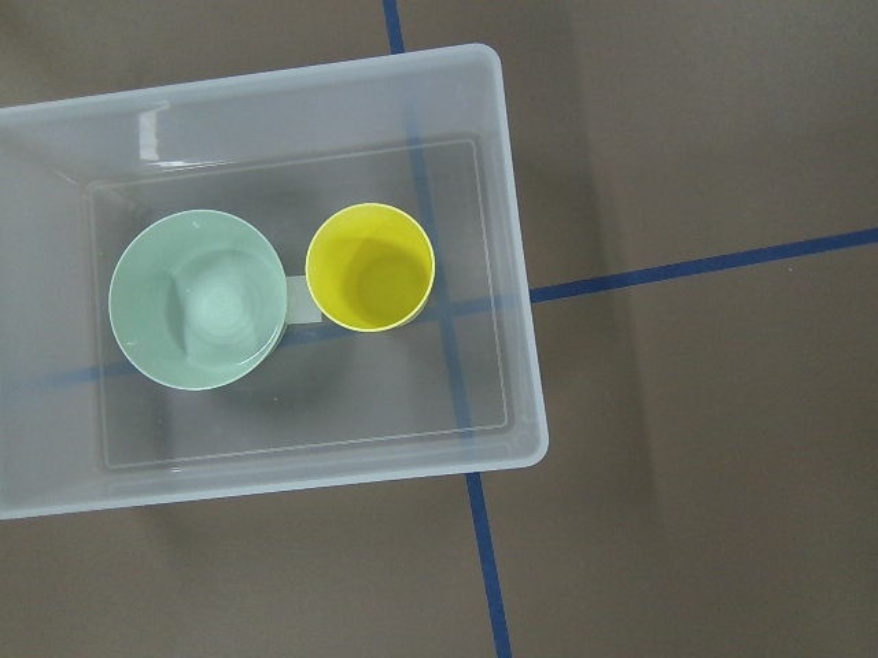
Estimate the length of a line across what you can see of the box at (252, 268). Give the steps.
Real size ≈ 23.9 cm
Endpoints: (233, 77), (275, 491)
Size in the image = √((275 - 233)² + (491 - 77)²) = 416 px
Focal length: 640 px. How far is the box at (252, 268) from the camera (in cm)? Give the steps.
Distance from the camera = focal length × real size / size in the image = 640 × 23.9 / 416 = 36.8 cm
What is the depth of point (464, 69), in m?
0.379
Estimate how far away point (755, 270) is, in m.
0.443
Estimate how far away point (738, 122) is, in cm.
45.3
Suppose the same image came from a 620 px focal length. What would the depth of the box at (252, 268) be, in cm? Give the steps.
Distance from the camera = focal length × real size / size in the image = 620 × 23.9 / 416 = 35.6 cm
